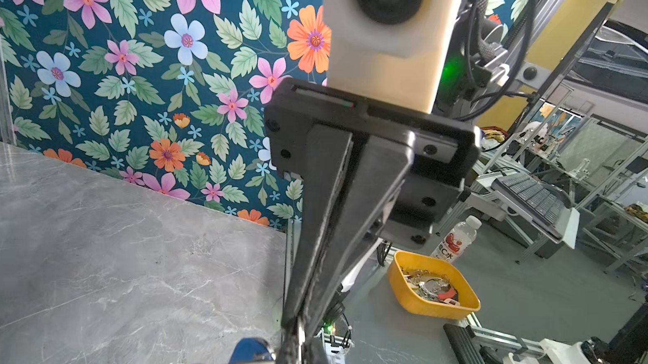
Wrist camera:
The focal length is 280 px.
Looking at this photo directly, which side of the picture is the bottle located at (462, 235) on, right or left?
Right.
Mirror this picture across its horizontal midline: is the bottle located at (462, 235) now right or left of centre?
Right.
